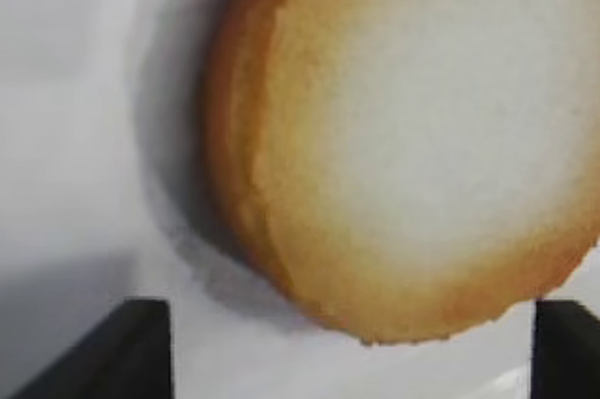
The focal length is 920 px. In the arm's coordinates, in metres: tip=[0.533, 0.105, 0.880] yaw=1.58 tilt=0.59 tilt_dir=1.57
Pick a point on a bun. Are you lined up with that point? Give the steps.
Bun: at (430, 98)
Where the gripper would land: (186, 220)
Error right in the picture ≈ 0.038 m
Error up in the picture ≈ 0.022 m
Picture right, in the arm's axes = (cos(yaw), sin(yaw)) = (cos(1.58), sin(1.58)) = (-0.009, 1.000)
Picture up, in the arm's axes = (-sin(yaw), cos(yaw)) = (-1.000, -0.009)
Move = error right × picture right + error up × picture up = 0.038 × (-0.009, 1.000) + 0.022 × (-1.000, -0.009) = (-0.022, 0.038) m
Goal = tip + move = (0.533, 0.105) + (-0.022, 0.038) = (0.511, 0.143) m
Length of the move = √((-0.022)² + 0.038²) = 0.044 m
Lined up (within 0.02 m)? 0.044 ≥ 0.02, so no
